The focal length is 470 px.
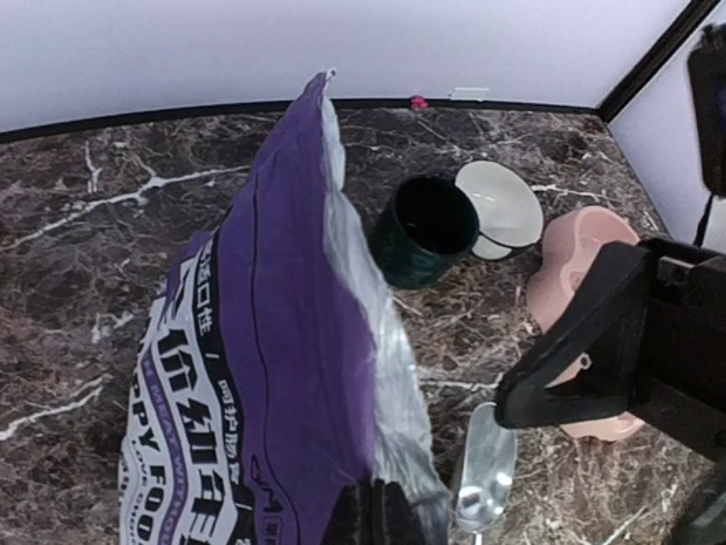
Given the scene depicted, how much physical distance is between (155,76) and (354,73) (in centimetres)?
24.5

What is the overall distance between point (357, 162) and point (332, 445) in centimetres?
46.2

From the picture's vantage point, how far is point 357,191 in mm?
514

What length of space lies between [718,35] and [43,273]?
0.485 meters

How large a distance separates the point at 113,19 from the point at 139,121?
12.7 centimetres

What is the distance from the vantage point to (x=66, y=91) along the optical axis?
41.9 cm

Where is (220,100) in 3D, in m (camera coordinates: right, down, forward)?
(-0.172, -0.204, 0.522)

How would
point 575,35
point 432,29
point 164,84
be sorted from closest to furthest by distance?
1. point 164,84
2. point 432,29
3. point 575,35

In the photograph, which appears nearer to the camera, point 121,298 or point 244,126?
point 121,298

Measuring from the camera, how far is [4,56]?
345 millimetres

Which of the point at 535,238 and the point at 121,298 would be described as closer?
the point at 121,298

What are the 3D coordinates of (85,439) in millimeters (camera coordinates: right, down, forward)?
(-225, 139, 323)

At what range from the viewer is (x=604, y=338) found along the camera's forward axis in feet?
0.513

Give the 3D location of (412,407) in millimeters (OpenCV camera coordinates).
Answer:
(11, 29, 100)

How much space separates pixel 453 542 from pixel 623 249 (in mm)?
336

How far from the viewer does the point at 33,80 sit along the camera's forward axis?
386 mm

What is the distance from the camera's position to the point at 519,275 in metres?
0.532

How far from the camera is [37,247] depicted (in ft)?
1.230

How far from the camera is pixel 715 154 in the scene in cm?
11.4

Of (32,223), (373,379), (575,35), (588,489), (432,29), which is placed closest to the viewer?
(373,379)

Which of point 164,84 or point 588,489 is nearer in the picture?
point 588,489

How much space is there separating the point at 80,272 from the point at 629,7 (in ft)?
2.642

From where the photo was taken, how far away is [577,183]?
64.8 cm
